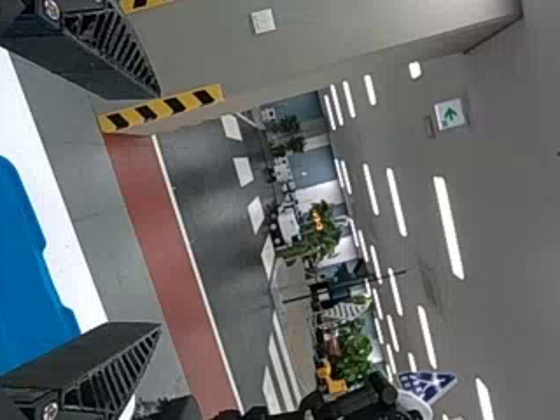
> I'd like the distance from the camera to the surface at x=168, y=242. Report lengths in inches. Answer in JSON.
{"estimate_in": 122.5}
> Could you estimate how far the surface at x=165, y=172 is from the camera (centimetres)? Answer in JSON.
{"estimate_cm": 342.8}
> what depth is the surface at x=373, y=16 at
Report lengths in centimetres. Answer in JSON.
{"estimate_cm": 224.8}
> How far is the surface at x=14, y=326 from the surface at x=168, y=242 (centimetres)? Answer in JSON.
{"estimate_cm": 269.9}
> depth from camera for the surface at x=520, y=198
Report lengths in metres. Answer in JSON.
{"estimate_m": 2.754}
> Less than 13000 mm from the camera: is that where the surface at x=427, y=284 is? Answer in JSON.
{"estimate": true}
